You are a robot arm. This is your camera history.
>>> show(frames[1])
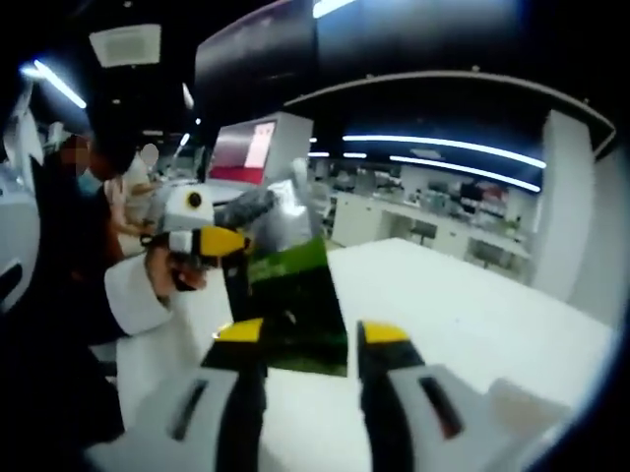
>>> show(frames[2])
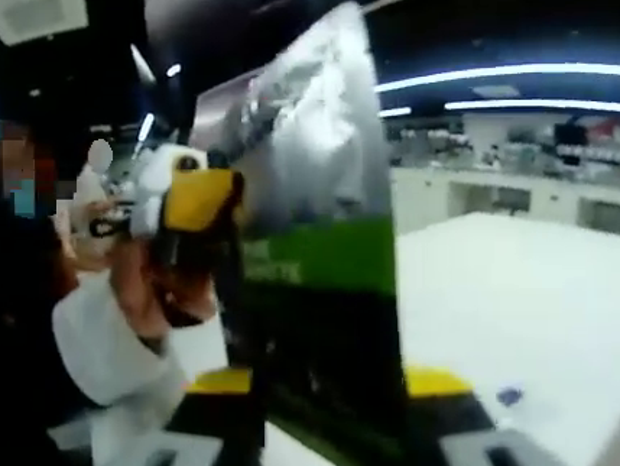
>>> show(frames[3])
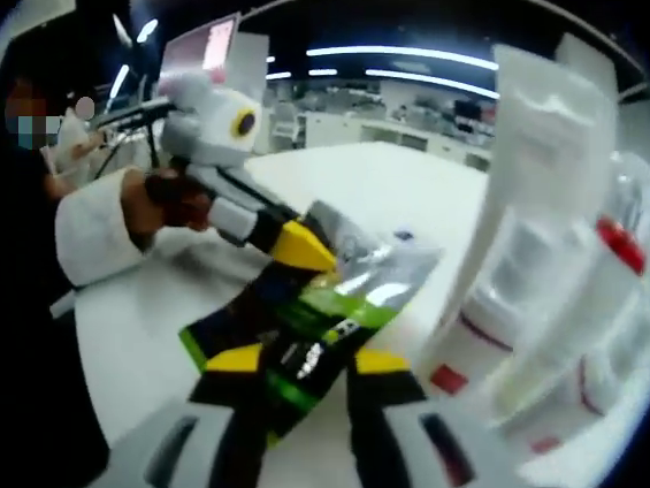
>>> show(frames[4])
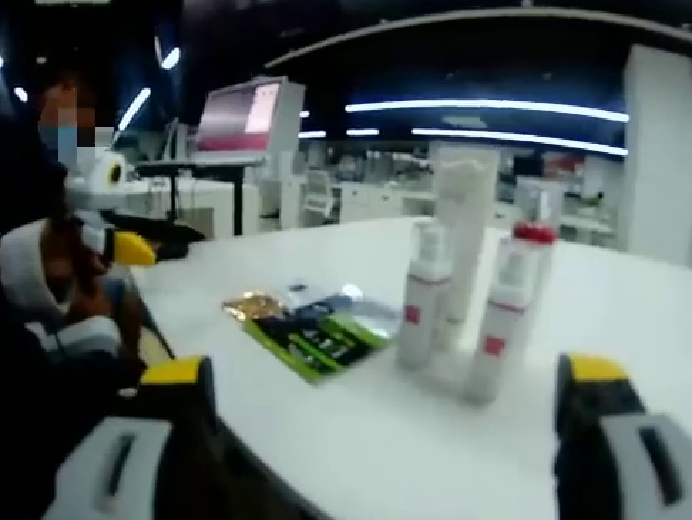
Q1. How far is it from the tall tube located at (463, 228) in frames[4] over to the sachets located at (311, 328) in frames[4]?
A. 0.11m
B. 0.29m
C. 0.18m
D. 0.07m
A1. C

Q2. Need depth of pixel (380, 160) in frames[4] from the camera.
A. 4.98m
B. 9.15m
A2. A

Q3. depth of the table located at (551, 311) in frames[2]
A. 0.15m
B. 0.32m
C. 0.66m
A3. B

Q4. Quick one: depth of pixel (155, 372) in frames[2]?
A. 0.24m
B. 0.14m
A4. A

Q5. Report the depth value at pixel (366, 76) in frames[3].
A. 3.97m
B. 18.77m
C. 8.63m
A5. A

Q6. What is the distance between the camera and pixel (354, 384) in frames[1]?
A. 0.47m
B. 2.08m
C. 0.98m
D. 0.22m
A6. D

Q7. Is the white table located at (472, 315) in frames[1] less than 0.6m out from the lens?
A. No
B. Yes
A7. B

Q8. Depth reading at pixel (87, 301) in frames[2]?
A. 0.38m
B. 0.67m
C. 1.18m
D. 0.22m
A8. D

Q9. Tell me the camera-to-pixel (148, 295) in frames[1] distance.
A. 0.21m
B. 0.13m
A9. A

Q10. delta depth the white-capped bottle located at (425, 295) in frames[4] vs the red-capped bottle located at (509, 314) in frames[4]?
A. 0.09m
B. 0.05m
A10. B

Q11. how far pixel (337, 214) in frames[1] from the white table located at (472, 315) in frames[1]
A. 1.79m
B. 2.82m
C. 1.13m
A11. B

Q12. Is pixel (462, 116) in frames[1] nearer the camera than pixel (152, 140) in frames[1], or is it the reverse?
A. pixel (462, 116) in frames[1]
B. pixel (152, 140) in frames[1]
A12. A

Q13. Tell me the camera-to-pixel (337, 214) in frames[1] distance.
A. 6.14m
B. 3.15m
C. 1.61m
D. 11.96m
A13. B

